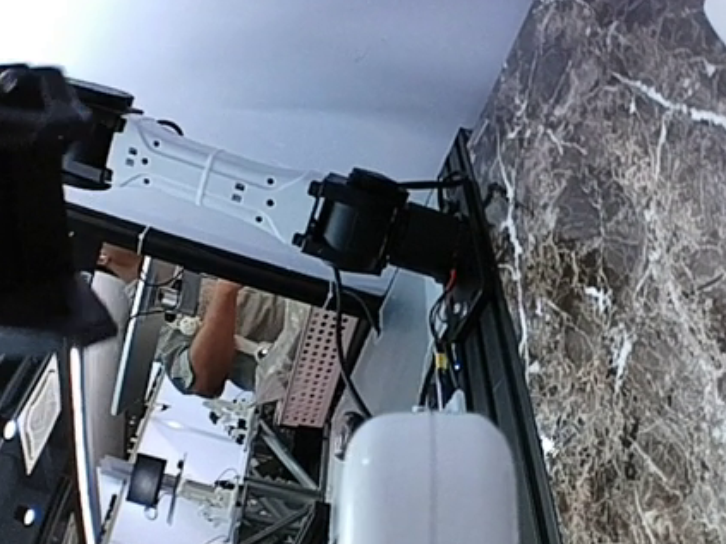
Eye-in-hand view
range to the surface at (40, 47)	65.1 cm
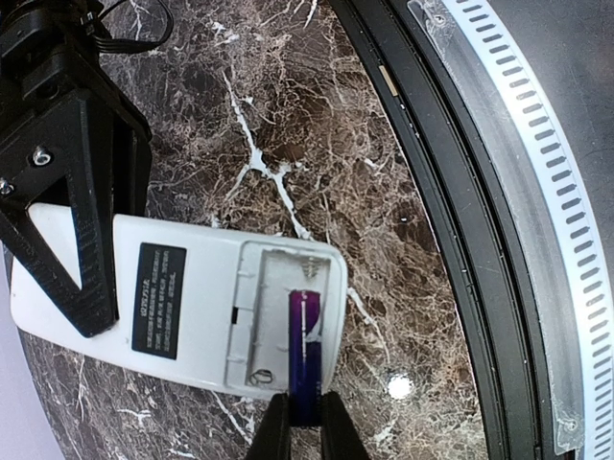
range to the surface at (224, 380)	9.6 cm
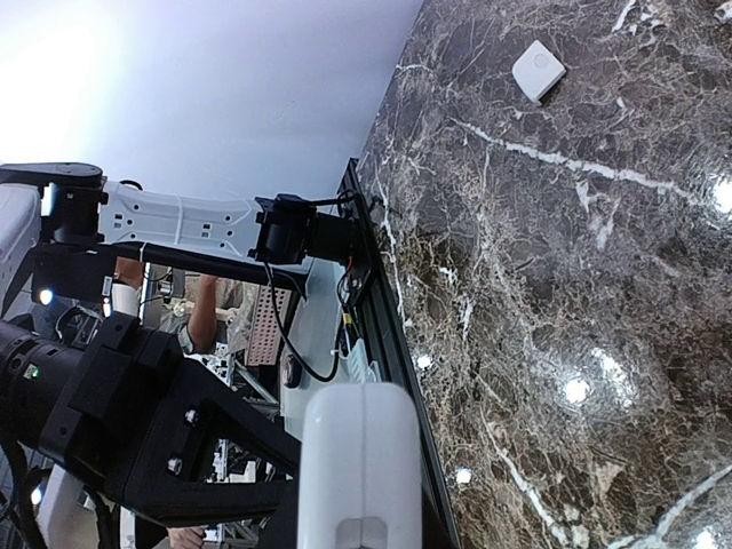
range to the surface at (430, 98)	40.2 cm
